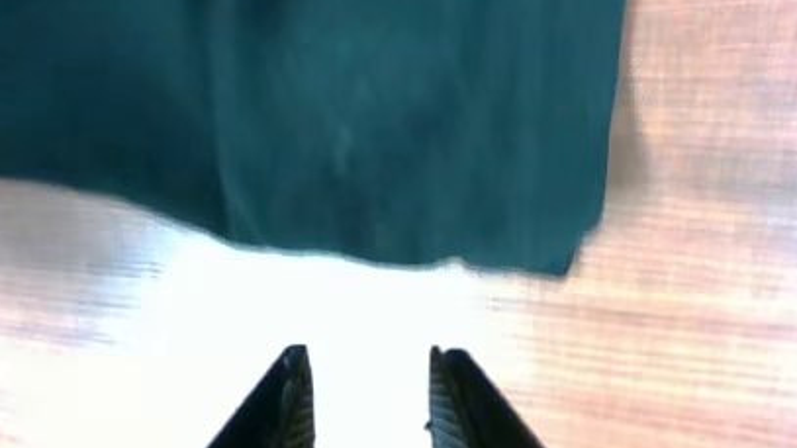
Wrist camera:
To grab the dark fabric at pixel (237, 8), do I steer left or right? Left
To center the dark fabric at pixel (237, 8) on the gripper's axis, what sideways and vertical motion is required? 3.9 centimeters left, then 3.4 centimeters up
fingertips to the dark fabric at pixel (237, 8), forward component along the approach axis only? Roughly 9.5 centimeters
